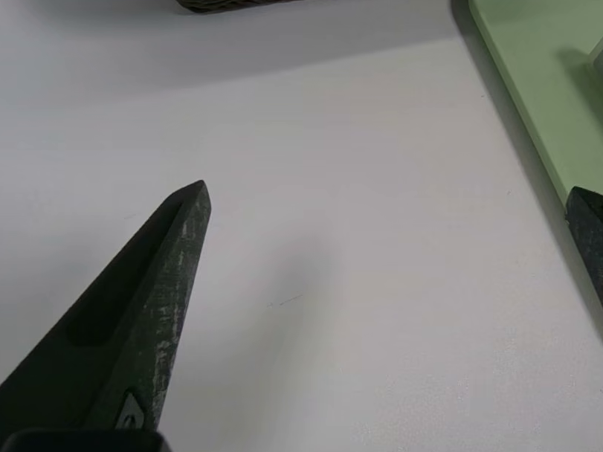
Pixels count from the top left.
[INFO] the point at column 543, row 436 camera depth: 20 cm
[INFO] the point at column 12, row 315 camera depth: 23 cm
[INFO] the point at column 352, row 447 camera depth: 20 cm
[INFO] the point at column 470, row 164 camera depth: 25 cm
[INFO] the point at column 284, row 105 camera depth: 27 cm
